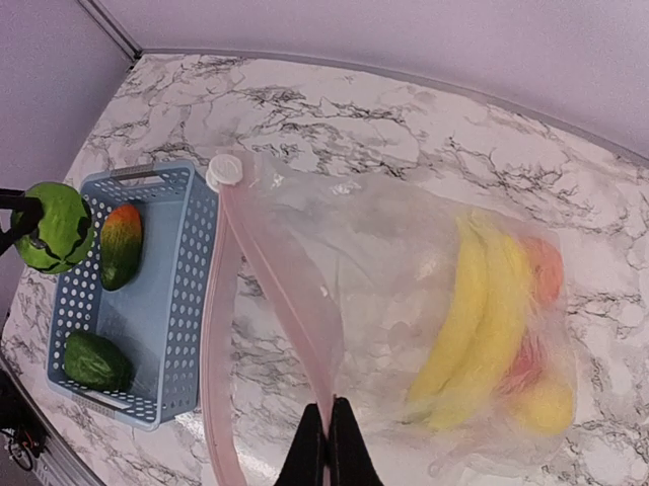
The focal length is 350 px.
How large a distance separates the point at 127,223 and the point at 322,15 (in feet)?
1.270

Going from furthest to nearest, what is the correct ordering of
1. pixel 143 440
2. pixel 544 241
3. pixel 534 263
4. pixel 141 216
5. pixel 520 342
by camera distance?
pixel 141 216 > pixel 143 440 > pixel 544 241 > pixel 534 263 > pixel 520 342

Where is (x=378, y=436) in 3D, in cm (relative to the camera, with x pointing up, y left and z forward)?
(-20.0, -6.3, 31.3)

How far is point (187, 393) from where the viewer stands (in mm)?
344

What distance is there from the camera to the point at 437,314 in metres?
0.329

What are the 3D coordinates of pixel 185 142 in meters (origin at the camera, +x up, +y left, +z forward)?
(0.148, 0.199, 0.493)

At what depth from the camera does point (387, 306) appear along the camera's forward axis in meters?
0.349

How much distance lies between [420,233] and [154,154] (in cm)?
41.5

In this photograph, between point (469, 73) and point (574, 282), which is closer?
point (574, 282)

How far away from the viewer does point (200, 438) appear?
0.354 metres

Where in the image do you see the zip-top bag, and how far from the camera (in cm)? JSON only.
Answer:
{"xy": [395, 263], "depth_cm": 35.8}

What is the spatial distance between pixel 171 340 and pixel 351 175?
0.271 metres

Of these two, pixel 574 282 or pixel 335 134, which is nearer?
pixel 574 282

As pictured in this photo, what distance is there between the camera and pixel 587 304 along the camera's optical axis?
0.970 ft

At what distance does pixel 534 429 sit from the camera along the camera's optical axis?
24.9 centimetres

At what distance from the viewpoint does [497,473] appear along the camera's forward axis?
0.269m

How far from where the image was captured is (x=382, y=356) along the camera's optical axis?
1.096ft

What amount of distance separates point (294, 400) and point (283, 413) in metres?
0.020
